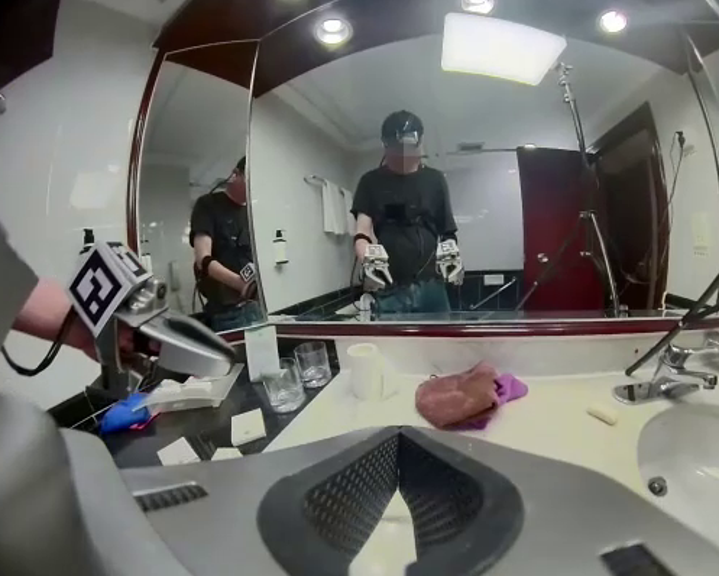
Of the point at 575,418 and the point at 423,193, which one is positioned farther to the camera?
the point at 423,193

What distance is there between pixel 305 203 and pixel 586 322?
143.8 cm

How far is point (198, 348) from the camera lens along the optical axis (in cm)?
20.8

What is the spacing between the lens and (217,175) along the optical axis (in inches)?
64.44

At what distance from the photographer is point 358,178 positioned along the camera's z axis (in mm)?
1946

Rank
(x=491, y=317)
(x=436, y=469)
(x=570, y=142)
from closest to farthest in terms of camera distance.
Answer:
(x=436, y=469), (x=491, y=317), (x=570, y=142)

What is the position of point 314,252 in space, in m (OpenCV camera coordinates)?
(-0.285, -0.225, 1.397)

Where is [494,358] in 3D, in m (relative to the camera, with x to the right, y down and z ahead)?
(0.287, 0.148, 0.396)

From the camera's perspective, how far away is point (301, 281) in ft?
4.180

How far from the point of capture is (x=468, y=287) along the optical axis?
2325 mm

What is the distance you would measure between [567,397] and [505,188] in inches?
92.06

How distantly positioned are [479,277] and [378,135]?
1793 millimetres

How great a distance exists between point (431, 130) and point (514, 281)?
178.4cm

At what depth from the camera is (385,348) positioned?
0.496m

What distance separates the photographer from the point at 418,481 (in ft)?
0.220

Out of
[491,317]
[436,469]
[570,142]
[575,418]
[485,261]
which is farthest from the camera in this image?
[485,261]

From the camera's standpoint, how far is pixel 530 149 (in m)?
1.234

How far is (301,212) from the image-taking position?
1.297m

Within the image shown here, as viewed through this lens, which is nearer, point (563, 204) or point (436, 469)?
point (436, 469)

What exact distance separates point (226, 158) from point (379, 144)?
4.224 feet

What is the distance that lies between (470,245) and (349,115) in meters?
1.702

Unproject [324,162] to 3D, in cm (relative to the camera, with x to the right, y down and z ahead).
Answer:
(-27.5, -92.1, 154.1)

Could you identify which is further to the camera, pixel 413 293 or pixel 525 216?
pixel 525 216
